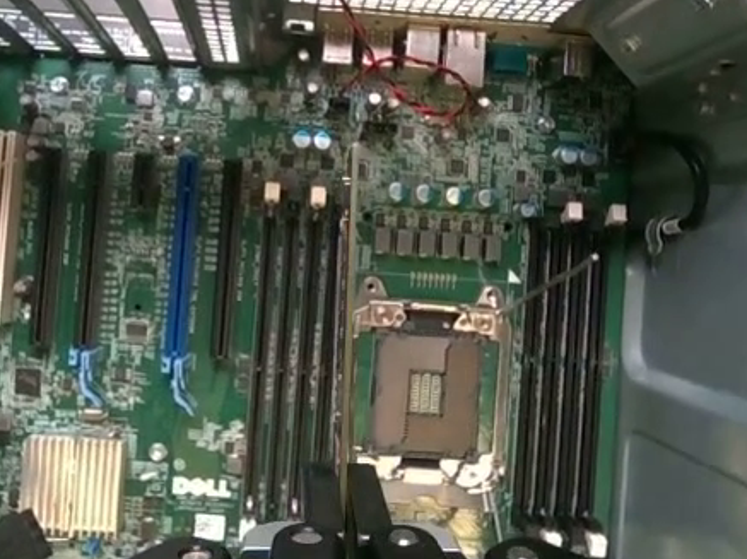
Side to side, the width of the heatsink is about 4.5 centimeters.
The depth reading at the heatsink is 30.0 centimeters.
